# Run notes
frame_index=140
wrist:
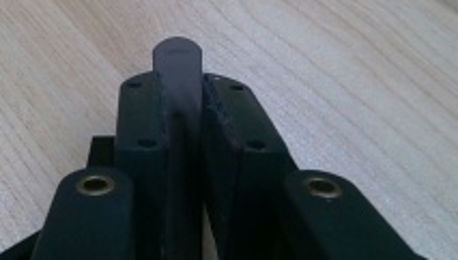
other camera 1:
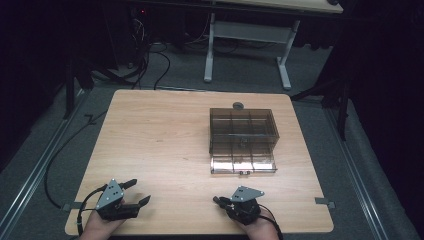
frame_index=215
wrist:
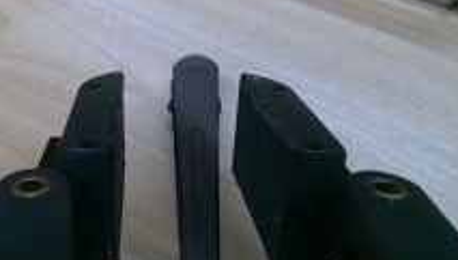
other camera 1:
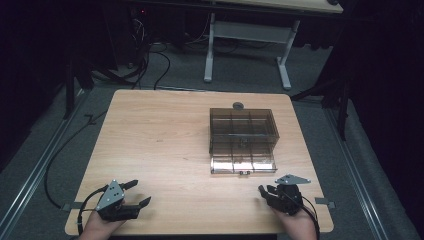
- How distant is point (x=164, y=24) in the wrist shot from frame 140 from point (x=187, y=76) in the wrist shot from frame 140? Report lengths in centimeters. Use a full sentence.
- The vector from point (x=187, y=76) in the wrist shot from frame 140 to point (x=164, y=24) in the wrist shot from frame 140 has a length of 4.3 cm.
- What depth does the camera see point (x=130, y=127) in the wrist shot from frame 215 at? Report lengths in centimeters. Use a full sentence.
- Point (x=130, y=127) in the wrist shot from frame 215 has a depth from the camera of 13.1 cm.
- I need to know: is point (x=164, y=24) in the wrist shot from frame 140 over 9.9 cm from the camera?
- Yep
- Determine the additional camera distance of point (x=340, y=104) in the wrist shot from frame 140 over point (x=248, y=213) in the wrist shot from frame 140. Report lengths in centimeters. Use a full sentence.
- Taking point (x=248, y=213) in the wrist shot from frame 140 as the reference, point (x=340, y=104) in the wrist shot from frame 140 is farther away by 4.8 cm.
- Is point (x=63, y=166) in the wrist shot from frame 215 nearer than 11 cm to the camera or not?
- Yep
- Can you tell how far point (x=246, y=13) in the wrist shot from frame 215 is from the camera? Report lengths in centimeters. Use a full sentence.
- Measured from the camera, point (x=246, y=13) in the wrist shot from frame 215 is 14.6 cm away.
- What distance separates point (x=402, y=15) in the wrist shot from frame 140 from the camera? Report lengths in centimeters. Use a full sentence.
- Looking through the camera, point (x=402, y=15) in the wrist shot from frame 140 is about 14.2 cm away.
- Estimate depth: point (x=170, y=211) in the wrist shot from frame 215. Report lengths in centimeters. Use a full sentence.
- Point (x=170, y=211) in the wrist shot from frame 215 sits 12.5 cm from the camera.
